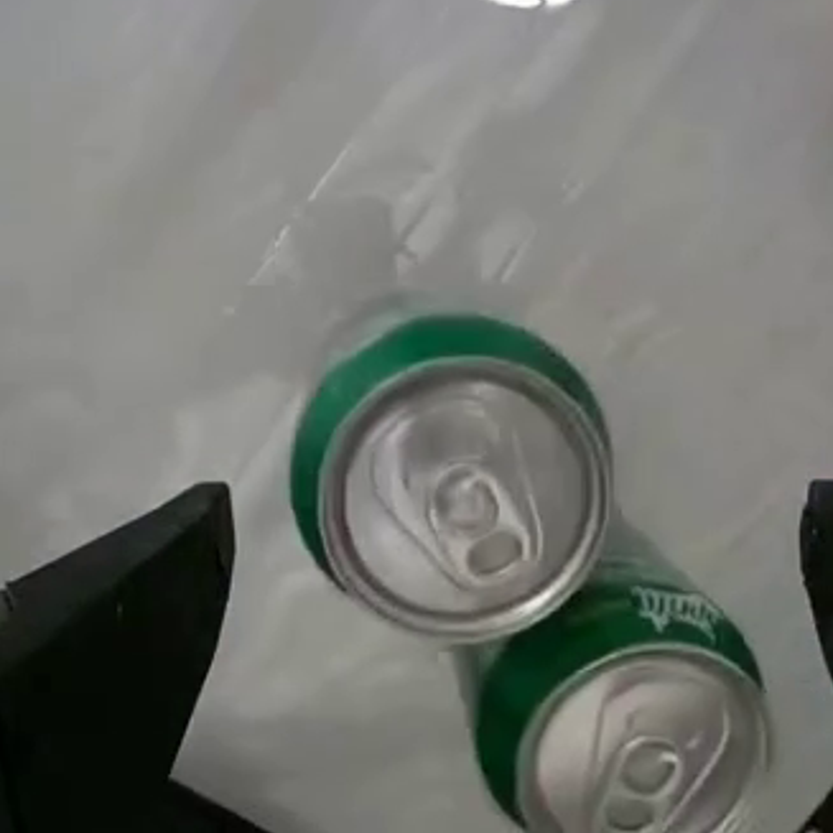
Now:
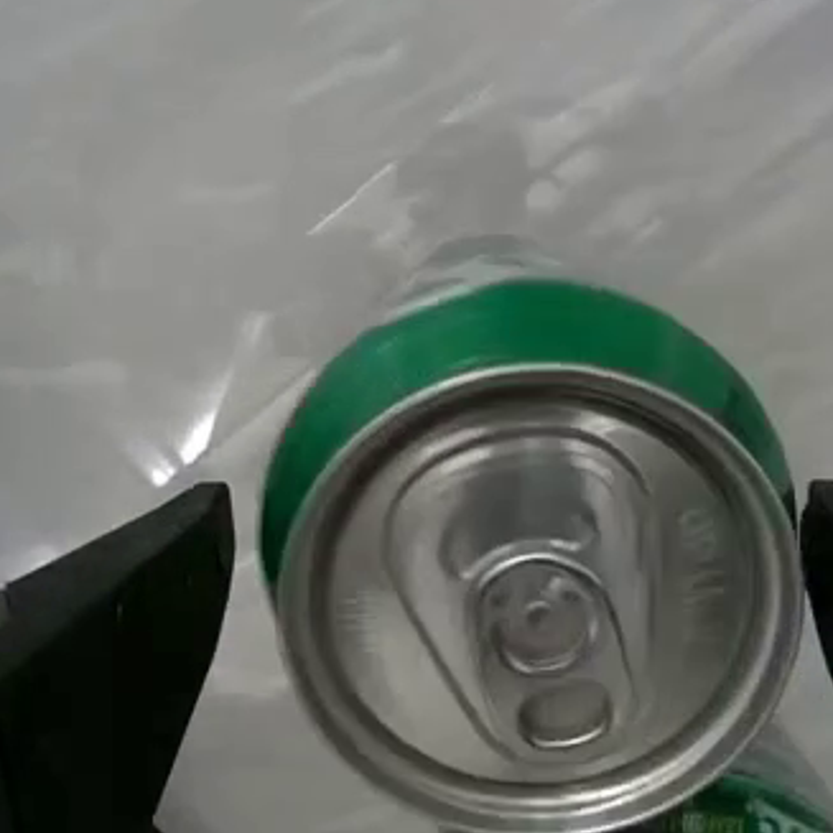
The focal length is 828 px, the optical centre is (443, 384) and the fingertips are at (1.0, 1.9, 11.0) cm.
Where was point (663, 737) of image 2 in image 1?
[557, 563]
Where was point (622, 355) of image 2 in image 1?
[481, 346]
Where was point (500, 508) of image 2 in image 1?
[432, 444]
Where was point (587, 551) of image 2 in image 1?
[486, 458]
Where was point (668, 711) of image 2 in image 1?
[554, 544]
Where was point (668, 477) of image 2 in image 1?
[521, 412]
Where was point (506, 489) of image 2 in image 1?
[433, 433]
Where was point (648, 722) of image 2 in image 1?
[545, 553]
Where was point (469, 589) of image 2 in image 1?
[423, 492]
